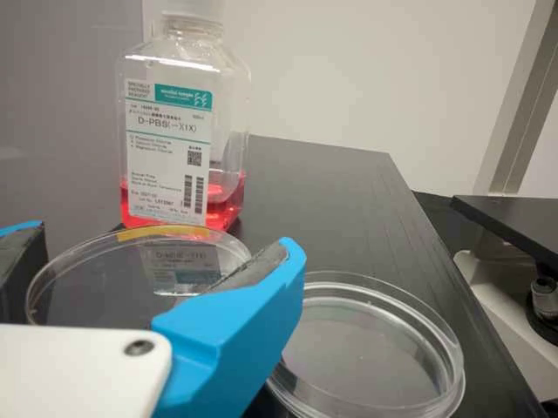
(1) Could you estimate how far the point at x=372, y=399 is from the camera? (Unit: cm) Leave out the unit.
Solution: 15.7
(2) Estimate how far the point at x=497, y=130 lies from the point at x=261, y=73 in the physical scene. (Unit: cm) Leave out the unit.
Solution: 72.0
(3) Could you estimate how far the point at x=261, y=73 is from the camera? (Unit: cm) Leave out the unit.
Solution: 100.5
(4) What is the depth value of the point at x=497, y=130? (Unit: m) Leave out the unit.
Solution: 0.398
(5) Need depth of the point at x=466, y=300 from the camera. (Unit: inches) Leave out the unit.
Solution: 9.4
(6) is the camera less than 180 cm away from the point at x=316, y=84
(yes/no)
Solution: Yes
